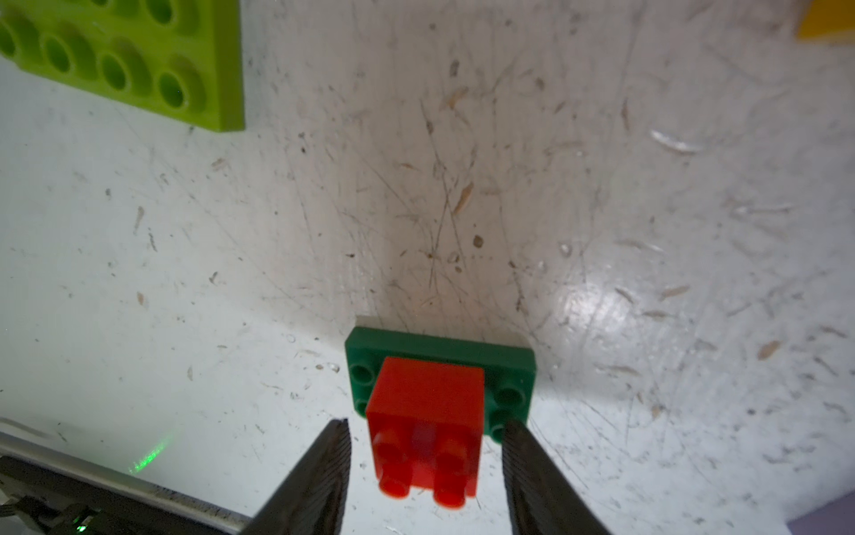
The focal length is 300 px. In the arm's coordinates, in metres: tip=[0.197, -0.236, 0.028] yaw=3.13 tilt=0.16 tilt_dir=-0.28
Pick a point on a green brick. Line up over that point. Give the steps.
Green brick: at (152, 54)
Spot straight below the gripper: (426, 436)
Offset right in the image ~ -0.068 m
Offset up in the image ~ 0.100 m
Image right, in the arm's axes = (cos(yaw), sin(yaw)) = (cos(3.13), sin(3.13)) = (-1.000, 0.012)
Image up, in the arm's axes = (-sin(yaw), cos(yaw)) = (-0.012, -1.000)
Move = offset right * image right + offset up * image up = -0.068 * (-1.000, 0.012) + 0.100 * (-0.012, -1.000) = (0.067, -0.101) m
New position = tip + move = (0.197, -0.236) + (0.067, -0.101) = (0.264, -0.337) m
Distance to move = sqrt(0.067**2 + (-0.101)**2) = 0.121 m
Already lined up (within 0.02 m)? 0.121 >= 0.02, so no
